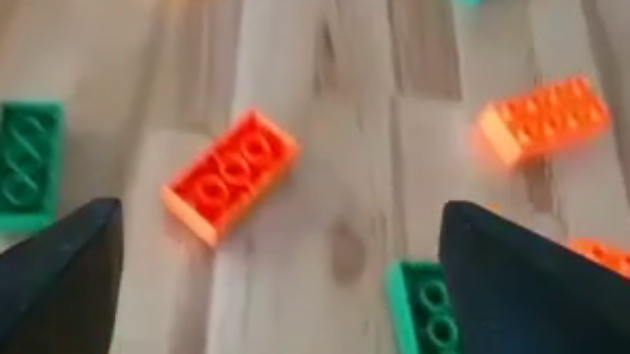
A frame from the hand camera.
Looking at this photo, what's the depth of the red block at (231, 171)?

346 mm.

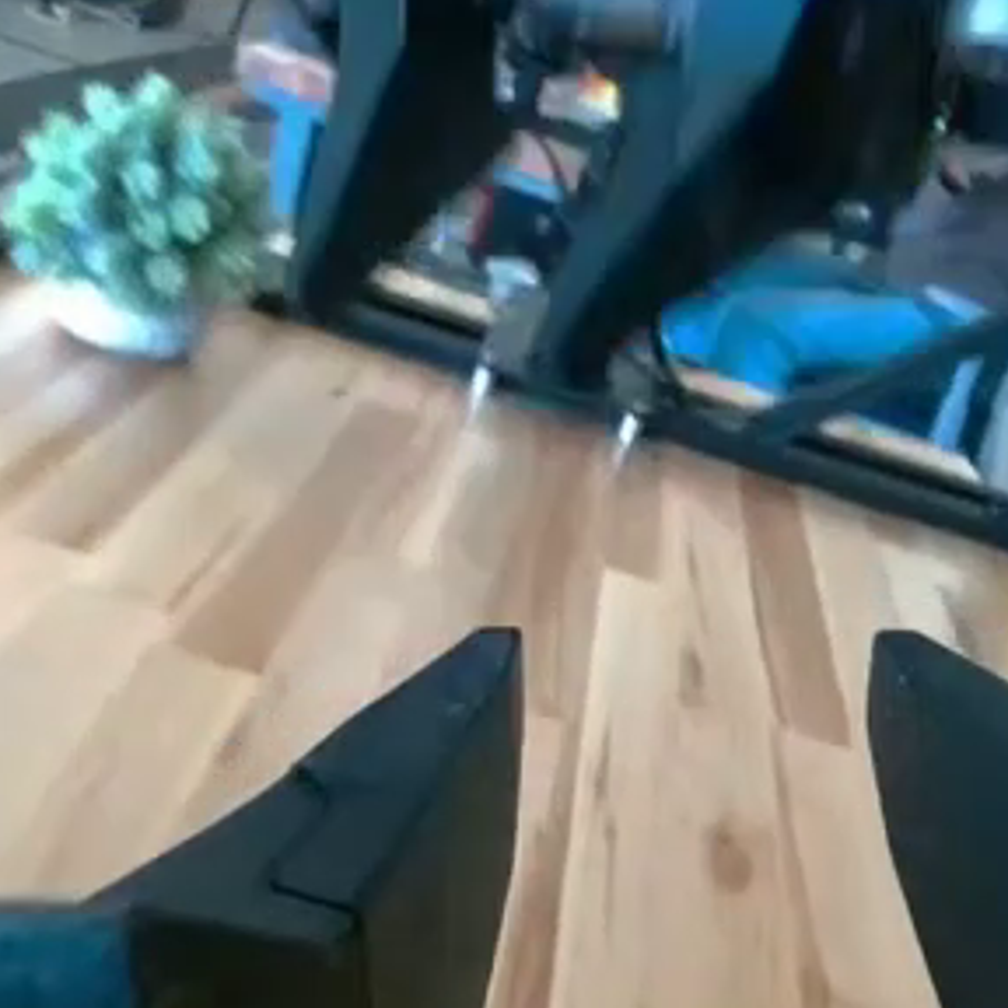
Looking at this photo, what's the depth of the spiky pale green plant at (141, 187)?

590 mm.

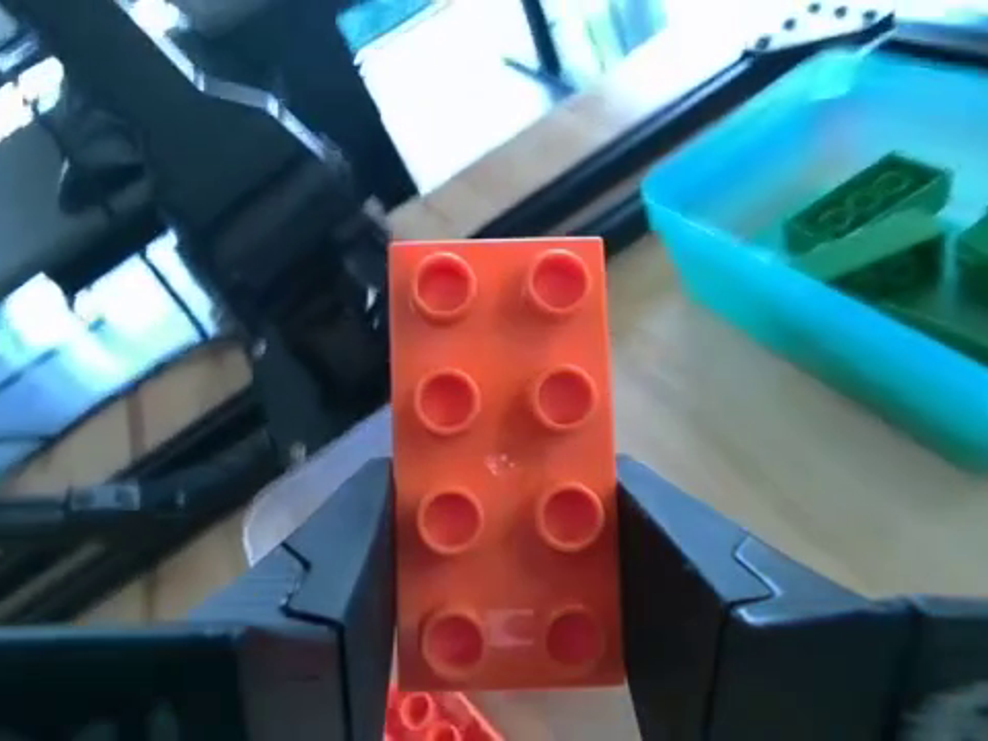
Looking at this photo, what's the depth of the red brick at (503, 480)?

90 mm.

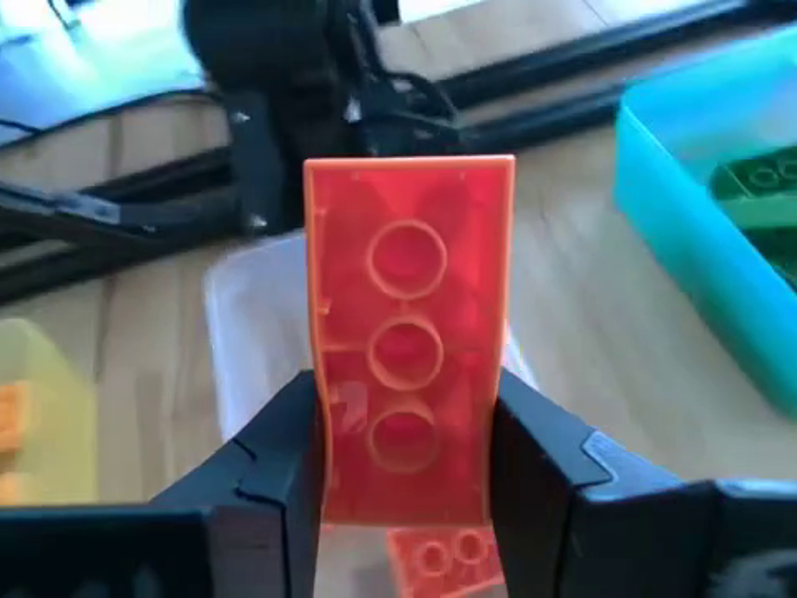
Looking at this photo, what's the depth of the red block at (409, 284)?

84 mm.

